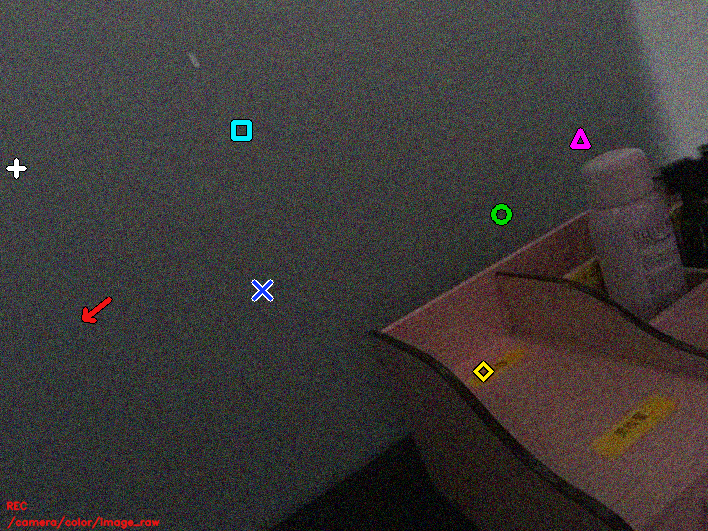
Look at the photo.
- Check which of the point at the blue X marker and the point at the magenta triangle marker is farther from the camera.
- the point at the magenta triangle marker
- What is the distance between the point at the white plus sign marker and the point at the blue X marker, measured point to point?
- 18.6 cm
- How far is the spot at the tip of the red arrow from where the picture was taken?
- 34.1 cm
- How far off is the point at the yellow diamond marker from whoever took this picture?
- 34.6 cm
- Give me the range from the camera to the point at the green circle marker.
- 44.8 cm
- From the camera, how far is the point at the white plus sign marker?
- 30.6 cm
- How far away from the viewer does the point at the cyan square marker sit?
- 35.1 cm
